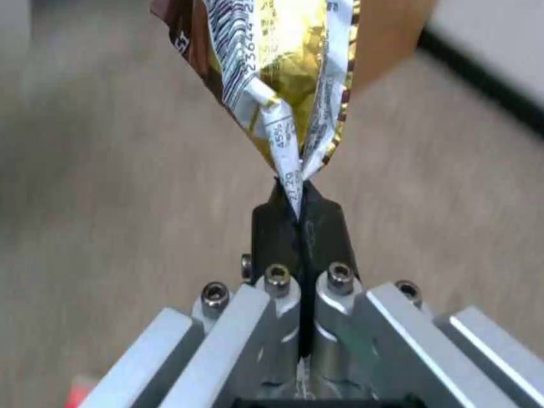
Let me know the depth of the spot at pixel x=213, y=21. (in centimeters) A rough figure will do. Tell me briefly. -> 12 cm, roughly.
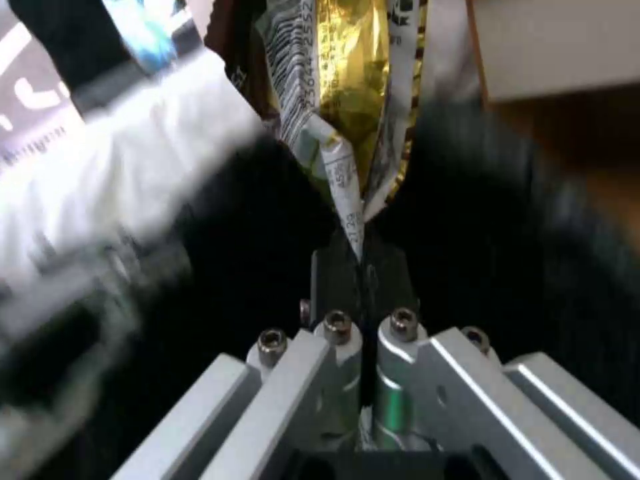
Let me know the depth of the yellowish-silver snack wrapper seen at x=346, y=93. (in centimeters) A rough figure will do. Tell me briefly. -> 11 cm, roughly.
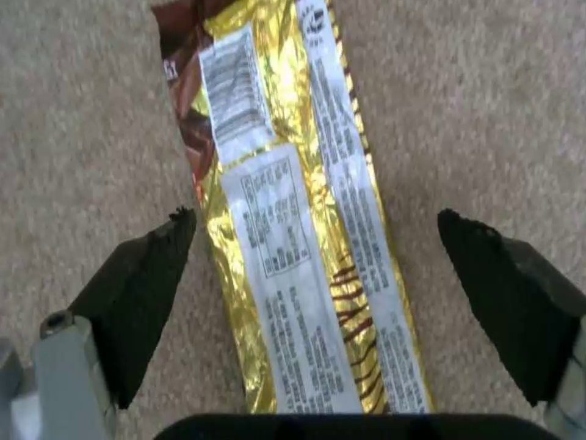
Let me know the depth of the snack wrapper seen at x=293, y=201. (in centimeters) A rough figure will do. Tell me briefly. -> 13 cm, roughly.
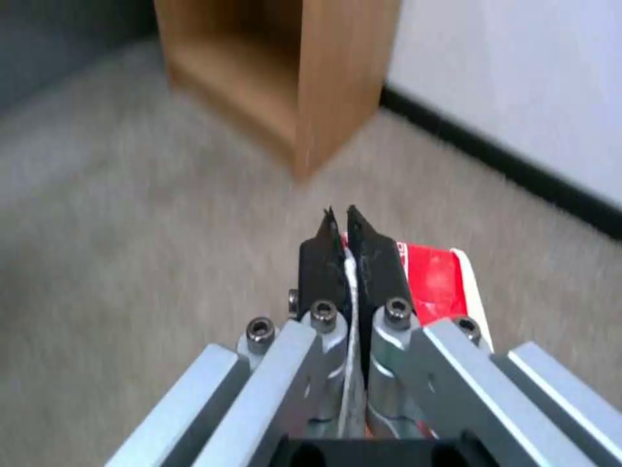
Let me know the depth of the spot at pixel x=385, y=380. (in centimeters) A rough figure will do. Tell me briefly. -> 9 cm, roughly.
